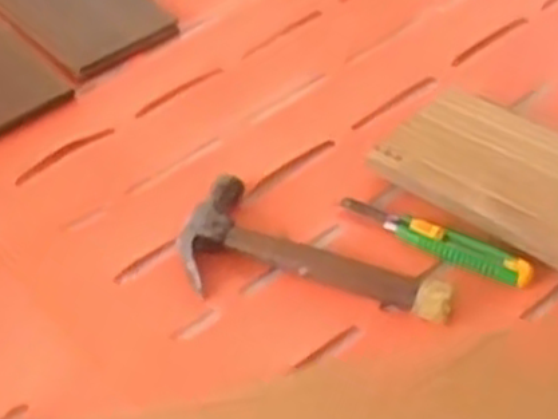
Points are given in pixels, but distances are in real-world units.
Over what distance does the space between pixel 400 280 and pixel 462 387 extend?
199 millimetres

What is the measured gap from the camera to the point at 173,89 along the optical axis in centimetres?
123.6

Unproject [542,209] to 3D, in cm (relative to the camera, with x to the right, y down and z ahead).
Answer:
(25.6, 0.0, 98.2)

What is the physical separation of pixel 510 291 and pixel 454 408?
230mm

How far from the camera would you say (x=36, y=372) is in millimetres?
920

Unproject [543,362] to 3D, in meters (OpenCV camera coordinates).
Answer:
(0.207, 0.120, 0.788)

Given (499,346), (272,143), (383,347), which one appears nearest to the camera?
(499,346)

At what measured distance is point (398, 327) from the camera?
36.67 inches

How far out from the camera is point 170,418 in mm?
780

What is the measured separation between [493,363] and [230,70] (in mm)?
608

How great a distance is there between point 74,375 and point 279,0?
26.52 inches

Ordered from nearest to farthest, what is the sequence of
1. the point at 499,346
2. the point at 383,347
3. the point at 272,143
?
1. the point at 499,346
2. the point at 383,347
3. the point at 272,143

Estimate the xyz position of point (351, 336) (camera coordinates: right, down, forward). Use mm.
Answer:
(68, 121, 948)

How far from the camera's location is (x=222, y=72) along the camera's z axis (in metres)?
1.27

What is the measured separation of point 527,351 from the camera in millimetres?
804

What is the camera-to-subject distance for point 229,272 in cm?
98.6

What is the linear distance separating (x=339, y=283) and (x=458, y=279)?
11.3 centimetres

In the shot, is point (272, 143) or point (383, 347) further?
point (272, 143)

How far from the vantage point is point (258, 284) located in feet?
3.22

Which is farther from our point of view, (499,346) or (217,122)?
(217,122)

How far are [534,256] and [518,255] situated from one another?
1.5cm

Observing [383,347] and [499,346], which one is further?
[383,347]

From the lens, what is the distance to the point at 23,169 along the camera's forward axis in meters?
1.13
